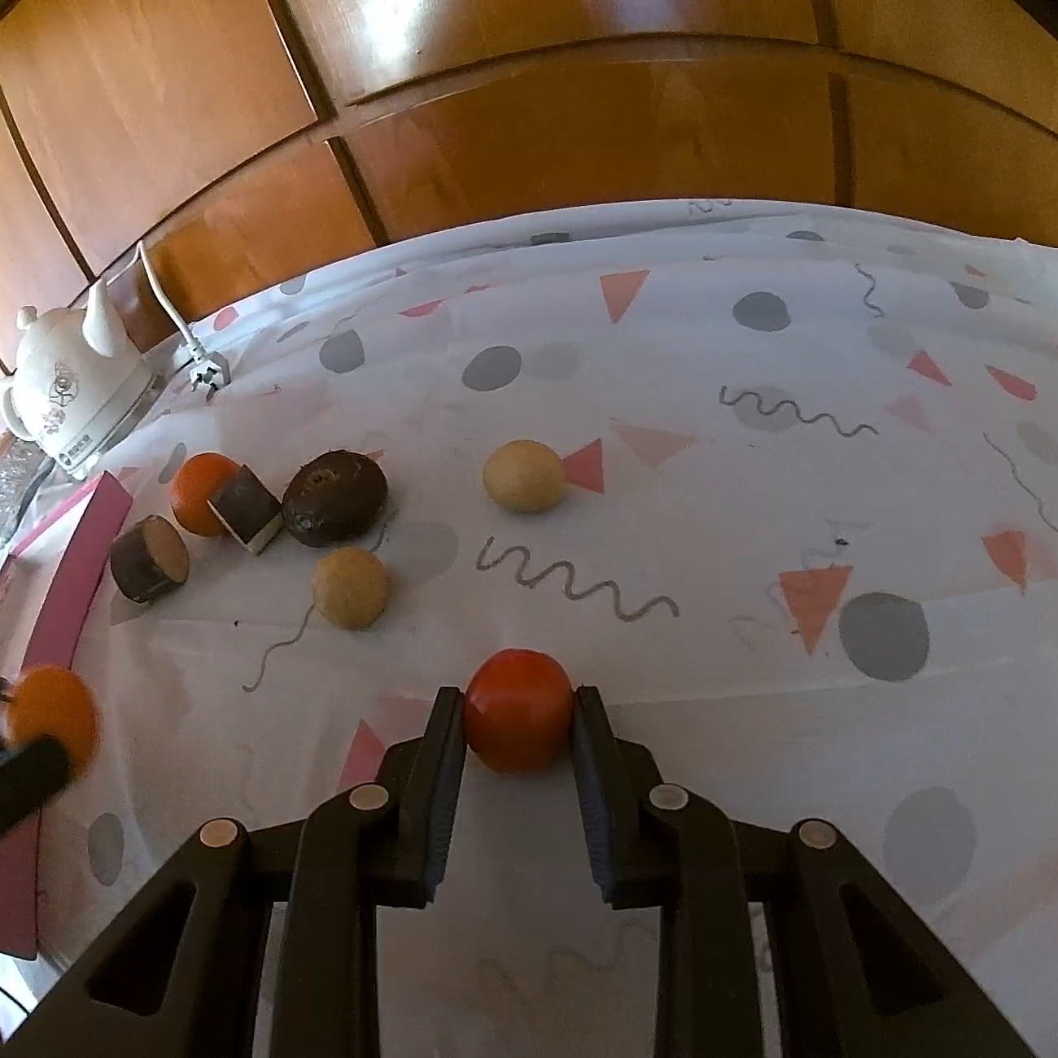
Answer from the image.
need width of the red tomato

approximately 2.5cm

